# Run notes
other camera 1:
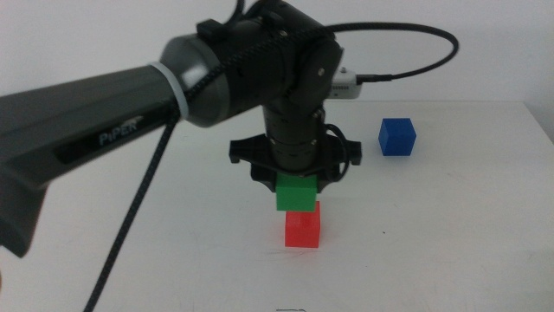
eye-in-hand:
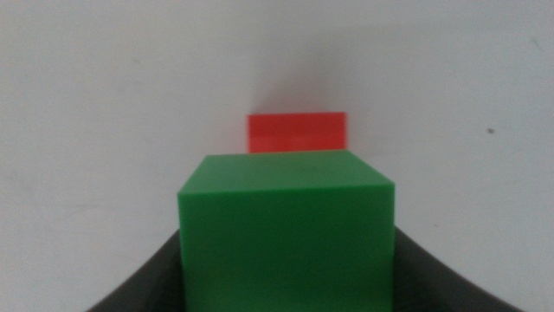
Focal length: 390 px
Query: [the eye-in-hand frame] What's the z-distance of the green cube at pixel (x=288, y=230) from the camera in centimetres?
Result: The camera is 10.3 centimeters from the green cube at pixel (x=288, y=230).
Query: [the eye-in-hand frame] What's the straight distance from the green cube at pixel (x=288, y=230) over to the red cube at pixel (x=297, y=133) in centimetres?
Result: Looks like 14.1 centimeters.
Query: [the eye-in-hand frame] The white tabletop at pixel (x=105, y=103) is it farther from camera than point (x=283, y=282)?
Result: yes
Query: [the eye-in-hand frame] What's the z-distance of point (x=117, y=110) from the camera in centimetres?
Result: The camera is 23.9 centimeters from point (x=117, y=110).
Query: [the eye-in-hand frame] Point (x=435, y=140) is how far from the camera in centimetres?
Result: 25.0 centimeters or so.
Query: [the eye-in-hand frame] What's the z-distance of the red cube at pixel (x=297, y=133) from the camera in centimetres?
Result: The camera is 23.9 centimeters from the red cube at pixel (x=297, y=133).
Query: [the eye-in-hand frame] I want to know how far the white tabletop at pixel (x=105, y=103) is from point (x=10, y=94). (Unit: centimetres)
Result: About 5.7 centimeters, straight-line.
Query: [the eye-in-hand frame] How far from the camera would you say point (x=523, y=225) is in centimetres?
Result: 25.8 centimeters from the camera.
